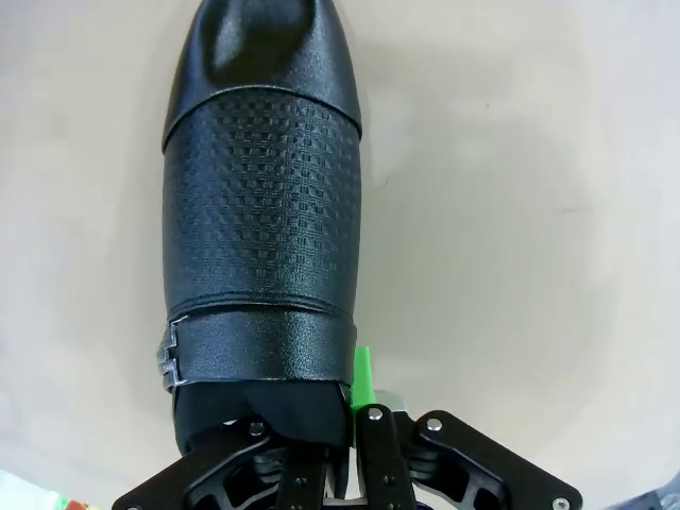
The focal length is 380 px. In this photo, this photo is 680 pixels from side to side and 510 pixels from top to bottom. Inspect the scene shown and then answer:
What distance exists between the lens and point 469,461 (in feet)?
0.274

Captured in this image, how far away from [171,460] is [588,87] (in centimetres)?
37.3

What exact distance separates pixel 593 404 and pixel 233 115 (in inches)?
11.40

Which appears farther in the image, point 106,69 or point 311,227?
point 106,69

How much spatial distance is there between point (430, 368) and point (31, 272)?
0.881 feet

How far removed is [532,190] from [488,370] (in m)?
0.109

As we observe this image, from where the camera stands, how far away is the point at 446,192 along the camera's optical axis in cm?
17.8

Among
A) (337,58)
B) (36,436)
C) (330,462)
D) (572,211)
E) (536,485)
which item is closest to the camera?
(536,485)

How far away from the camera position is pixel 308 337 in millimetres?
105

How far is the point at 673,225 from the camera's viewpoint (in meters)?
0.177

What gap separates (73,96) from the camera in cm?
16.3

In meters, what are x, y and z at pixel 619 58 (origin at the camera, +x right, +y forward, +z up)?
(0.150, 0.146, 0.109)

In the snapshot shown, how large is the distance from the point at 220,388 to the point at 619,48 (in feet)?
0.789

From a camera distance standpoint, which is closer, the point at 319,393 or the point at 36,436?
the point at 319,393

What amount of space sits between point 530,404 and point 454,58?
0.704ft

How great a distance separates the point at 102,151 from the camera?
17.4cm

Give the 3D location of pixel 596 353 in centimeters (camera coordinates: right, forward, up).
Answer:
(16.9, 21.1, -6.0)

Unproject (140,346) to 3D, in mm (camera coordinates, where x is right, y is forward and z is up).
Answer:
(-126, 218, -53)

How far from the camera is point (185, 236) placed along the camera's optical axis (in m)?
0.110

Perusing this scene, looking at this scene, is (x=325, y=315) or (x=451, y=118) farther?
(x=451, y=118)

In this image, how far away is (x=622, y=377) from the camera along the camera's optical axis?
219 millimetres

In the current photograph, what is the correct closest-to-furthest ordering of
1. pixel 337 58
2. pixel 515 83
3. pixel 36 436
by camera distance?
1. pixel 337 58
2. pixel 515 83
3. pixel 36 436

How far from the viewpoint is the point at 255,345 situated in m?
0.101
